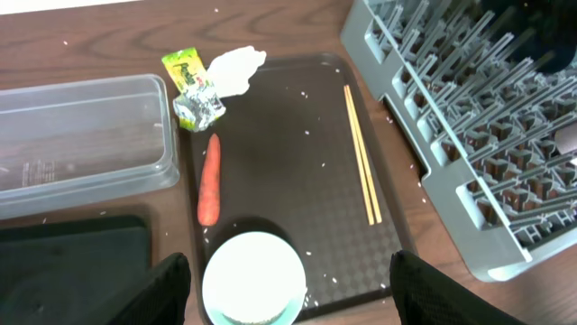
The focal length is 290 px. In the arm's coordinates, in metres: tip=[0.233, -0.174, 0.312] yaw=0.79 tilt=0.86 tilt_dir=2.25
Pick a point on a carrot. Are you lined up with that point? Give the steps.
Carrot: at (209, 195)
Where the gripper would land, going straight down: (257, 279)
Gap right in the image ≈ -0.070 m
Gap up in the image ≈ 0.104 m
Image right, in the arm's axes = (cos(yaw), sin(yaw)) = (cos(0.79), sin(0.79)) = (0.704, 0.710)
Image up, in the arm's axes = (-sin(yaw), cos(yaw)) = (-0.710, 0.704)
Move = gap right · image right + gap up · image up = -0.070 · (0.704, 0.710) + 0.104 · (-0.710, 0.704) = (-0.123, 0.024) m
Goal = tip + move = (0.233, -0.174) + (-0.123, 0.024) = (0.110, -0.150) m
Length of the move = √((-0.123)² + 0.024²) = 0.125 m
Lined up (within 0.02 m)? 0.125 ≥ 0.02, so no
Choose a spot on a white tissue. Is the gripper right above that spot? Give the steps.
White tissue: at (233, 67)
Where the gripper would land, going straight down: (257, 279)
Gap right in the image ≈ -0.059 m
Gap up in the image ≈ 0.321 m
Image right, in the arm's axes = (cos(yaw), sin(yaw)) = (cos(0.79), sin(0.79)) = (0.704, 0.710)
Image up, in the arm's axes = (-sin(yaw), cos(yaw)) = (-0.710, 0.704)
Move = gap right · image right + gap up · image up = -0.059 · (0.704, 0.710) + 0.321 · (-0.710, 0.704) = (-0.269, 0.184) m
Goal = tip + move = (0.233, -0.174) + (-0.269, 0.184) = (-0.036, 0.010) m
Length of the move = √((-0.269)² + 0.184²) = 0.326 m
Lined up (within 0.02 m)? 0.326 ≥ 0.02, so no
